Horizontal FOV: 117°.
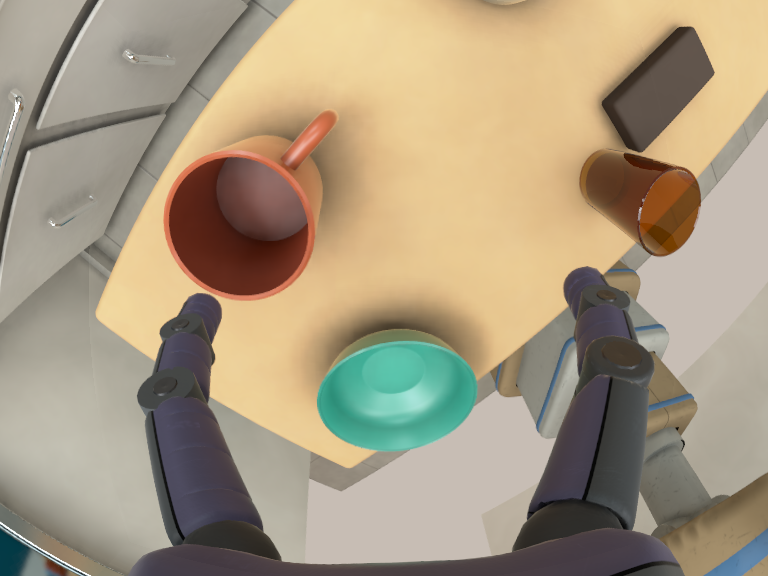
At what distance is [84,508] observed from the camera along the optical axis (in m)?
0.559

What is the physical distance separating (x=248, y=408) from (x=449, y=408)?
212mm

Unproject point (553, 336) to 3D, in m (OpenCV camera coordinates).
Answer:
(0.318, 0.091, 0.652)

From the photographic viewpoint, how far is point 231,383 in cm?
35.5

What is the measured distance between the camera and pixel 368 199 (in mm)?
274

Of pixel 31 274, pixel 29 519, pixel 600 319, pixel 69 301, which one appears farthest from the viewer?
pixel 69 301

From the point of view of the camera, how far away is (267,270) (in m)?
0.235

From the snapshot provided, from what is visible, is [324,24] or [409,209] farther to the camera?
[409,209]

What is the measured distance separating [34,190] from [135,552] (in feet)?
2.619

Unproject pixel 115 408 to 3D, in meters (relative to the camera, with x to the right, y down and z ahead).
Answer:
(-0.735, 0.330, 0.810)

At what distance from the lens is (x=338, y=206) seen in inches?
10.84

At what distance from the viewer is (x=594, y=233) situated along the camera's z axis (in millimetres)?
301

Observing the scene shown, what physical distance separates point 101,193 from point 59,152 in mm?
351

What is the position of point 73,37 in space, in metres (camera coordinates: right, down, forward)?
(-0.444, -0.358, 0.319)

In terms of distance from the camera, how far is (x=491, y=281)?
1.042 ft

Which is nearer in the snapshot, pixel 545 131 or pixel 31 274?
pixel 545 131

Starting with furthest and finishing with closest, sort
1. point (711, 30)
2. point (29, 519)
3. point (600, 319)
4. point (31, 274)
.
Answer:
point (31, 274)
point (29, 519)
point (711, 30)
point (600, 319)

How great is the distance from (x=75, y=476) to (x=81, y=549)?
18.0cm

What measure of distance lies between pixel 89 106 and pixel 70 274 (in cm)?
74.6

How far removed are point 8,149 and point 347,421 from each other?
1.759 ft

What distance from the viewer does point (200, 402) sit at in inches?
3.27

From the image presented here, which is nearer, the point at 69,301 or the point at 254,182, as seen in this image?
the point at 254,182

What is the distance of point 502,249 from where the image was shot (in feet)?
0.995
